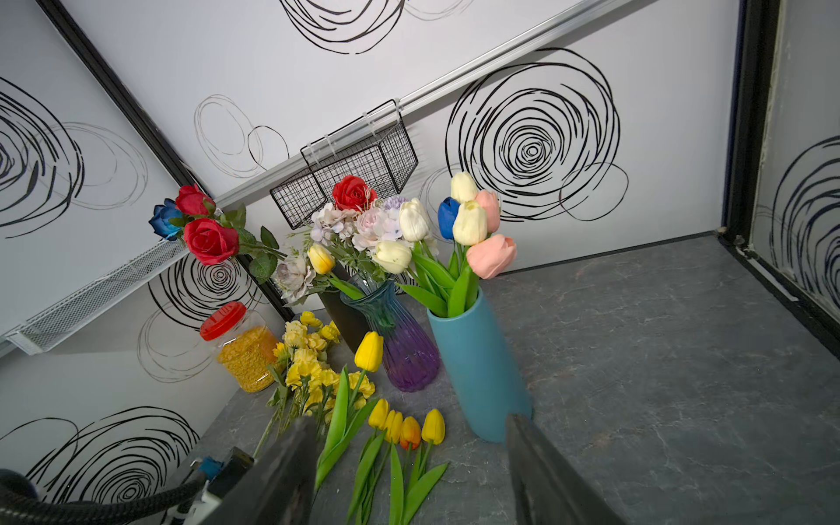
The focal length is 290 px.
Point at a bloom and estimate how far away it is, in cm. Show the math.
Position in the image: (491, 256)
Edges: (471, 267), (516, 244)
Size in pixels = √((516 - 471)² + (267 - 244)²) = 51 px
Real size ≈ 4.5 cm
Depth = focal length × real size / size in pixels = 290 × 4.5 / 51 = 25.6 cm
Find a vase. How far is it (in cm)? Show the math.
Position in the image: (482, 370)
Edges: (451, 382), (512, 356)
Size in pixels = √((512 - 451)² + (382 - 356)²) = 66 px
Real size ≈ 8.6 cm
Depth = focal length × real size / size in pixels = 290 × 8.6 / 66 = 37.8 cm
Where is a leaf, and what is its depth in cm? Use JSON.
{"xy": [424, 485], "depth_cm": 40.5}
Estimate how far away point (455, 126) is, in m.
0.613
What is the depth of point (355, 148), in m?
0.655
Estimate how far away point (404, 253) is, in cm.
32.5
